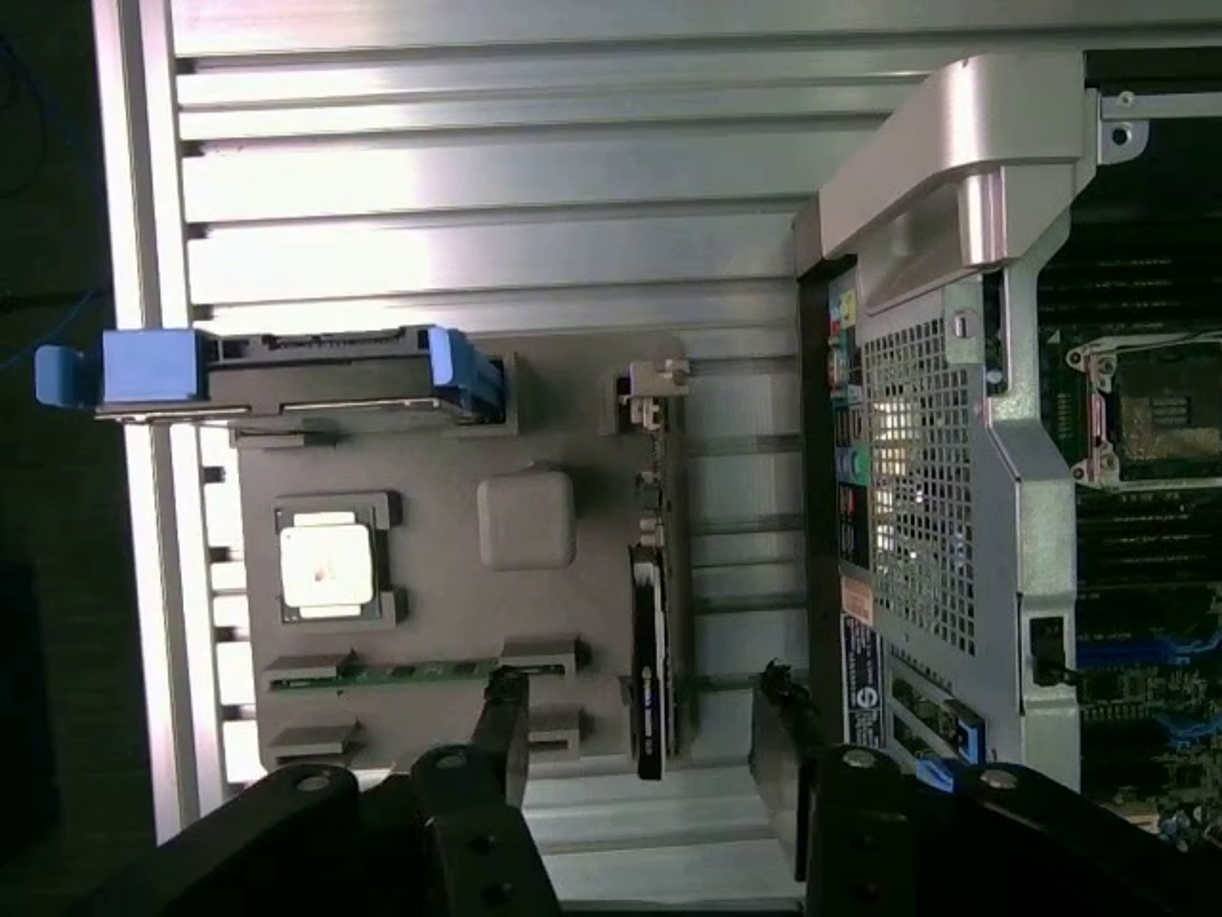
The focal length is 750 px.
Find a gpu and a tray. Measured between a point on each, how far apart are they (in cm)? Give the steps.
Gpu: pixel (652, 640), depth ~ 29.7 cm
Tray: pixel (573, 440), depth ~ 36.8 cm
Gap across the image ~ 8.8 cm
Depth gap = 36.8 - 29.7 = 7.1 cm
Straight-line distance = sqrt(gap across the image**2 + depth gap**2) = sqrt(8.8**2 + 7.1**2) = 11.3 cm
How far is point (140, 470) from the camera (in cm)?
36.7
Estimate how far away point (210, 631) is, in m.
0.372
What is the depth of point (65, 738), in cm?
120.2
